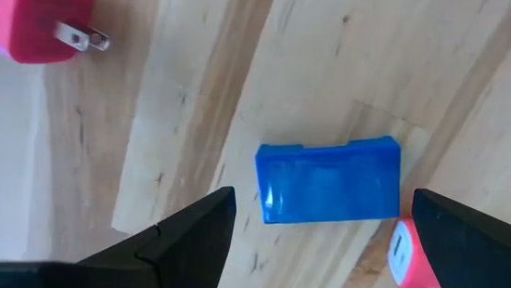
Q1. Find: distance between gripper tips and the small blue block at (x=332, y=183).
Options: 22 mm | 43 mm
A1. 22 mm

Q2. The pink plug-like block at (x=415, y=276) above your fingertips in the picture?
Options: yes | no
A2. no

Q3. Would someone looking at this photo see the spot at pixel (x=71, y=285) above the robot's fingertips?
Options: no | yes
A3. no

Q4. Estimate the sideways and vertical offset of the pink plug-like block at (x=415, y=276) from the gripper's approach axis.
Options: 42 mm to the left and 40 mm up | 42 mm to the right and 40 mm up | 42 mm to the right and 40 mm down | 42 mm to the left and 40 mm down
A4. 42 mm to the right and 40 mm down

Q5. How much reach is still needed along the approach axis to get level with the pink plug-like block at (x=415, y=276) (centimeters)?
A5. 0.9 cm.

